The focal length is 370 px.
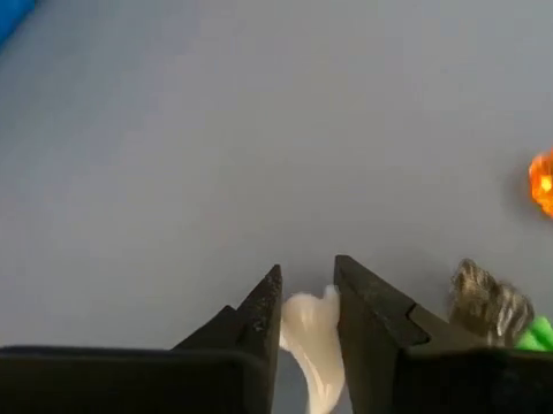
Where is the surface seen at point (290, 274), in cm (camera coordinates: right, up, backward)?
(0.4, -2.1, -11.6)

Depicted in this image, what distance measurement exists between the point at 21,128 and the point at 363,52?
0.411 feet

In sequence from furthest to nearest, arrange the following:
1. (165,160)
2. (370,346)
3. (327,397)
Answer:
1. (165,160)
2. (327,397)
3. (370,346)

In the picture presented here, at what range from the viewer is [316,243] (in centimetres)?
11.9

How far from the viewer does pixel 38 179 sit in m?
0.12

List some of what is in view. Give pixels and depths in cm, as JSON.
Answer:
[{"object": "small white trinket", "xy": [308, 334], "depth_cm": 10.4}, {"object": "dark trinket", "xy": [487, 300], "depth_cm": 10.0}]

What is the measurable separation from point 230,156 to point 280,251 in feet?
0.12

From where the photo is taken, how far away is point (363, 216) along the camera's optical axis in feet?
0.40

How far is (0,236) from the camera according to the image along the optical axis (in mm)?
116

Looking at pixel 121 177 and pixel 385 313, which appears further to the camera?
pixel 121 177

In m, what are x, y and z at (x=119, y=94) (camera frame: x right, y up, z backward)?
(-0.056, 0.040, -0.130)

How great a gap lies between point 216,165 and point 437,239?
0.249ft

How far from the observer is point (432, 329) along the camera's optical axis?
6.6 cm

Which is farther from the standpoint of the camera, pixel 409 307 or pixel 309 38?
pixel 309 38

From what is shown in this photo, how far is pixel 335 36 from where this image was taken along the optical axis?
0.14 m

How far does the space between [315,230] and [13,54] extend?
12.8cm

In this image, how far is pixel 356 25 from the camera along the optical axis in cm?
14.2

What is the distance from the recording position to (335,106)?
13.2 cm
